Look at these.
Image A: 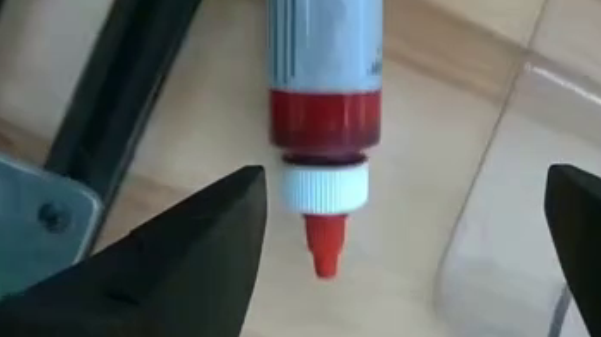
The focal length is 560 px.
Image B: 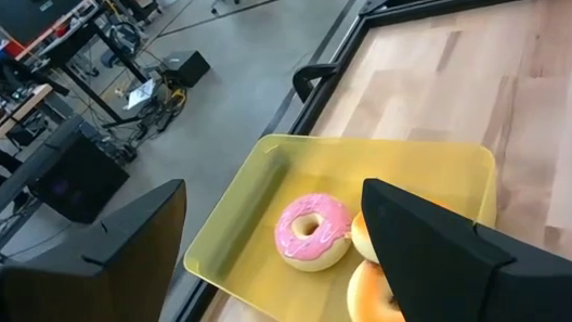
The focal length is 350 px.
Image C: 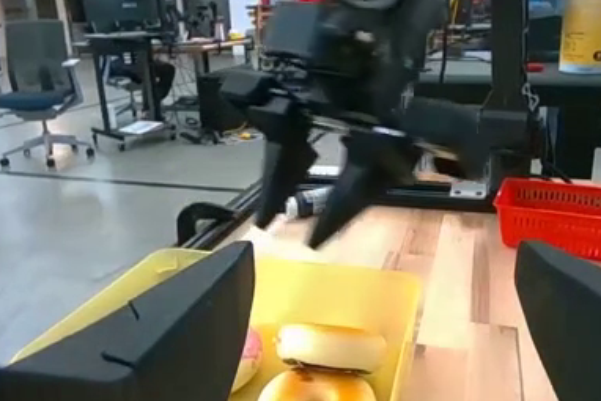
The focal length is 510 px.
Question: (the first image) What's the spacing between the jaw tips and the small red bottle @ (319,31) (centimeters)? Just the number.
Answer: 6.2

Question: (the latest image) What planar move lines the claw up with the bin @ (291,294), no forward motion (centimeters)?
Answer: left 5.9, down 21.4

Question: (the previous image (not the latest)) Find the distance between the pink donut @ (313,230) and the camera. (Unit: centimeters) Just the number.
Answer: 37.1

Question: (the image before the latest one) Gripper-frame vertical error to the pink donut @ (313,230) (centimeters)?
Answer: down 17.1

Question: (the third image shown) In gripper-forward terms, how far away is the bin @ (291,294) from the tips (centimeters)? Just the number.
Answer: 30.7

